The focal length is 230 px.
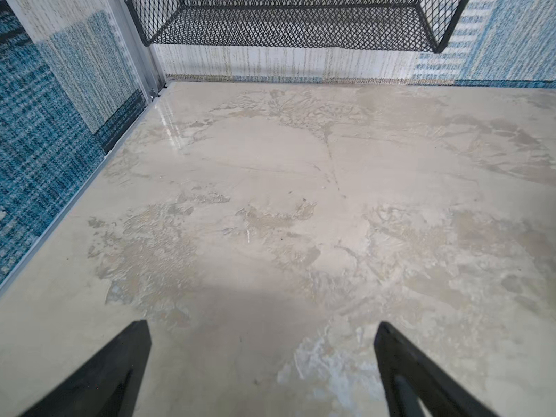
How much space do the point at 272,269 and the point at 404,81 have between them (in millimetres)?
367

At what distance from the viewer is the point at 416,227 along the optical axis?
21.2cm

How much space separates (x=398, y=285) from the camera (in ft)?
0.60

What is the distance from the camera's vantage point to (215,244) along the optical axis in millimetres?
200

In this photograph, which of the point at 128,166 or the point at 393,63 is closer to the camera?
the point at 128,166

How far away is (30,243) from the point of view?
0.817 feet

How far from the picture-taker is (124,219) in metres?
0.21

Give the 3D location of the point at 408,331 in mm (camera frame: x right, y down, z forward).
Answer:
(85, 76, 164)

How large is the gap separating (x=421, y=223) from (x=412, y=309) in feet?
0.25

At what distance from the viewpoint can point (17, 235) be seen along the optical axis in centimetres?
23.5

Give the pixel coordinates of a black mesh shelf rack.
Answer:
[293, 25]

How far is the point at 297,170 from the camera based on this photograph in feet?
0.83

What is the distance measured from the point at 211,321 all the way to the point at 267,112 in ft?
0.85

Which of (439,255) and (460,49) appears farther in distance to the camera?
(460,49)

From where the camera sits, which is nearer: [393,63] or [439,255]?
[439,255]

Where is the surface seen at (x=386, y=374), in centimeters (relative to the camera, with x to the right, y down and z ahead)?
(4.1, 5.8, 9.3)

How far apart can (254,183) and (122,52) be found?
1.093 ft

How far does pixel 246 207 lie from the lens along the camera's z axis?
0.22 meters
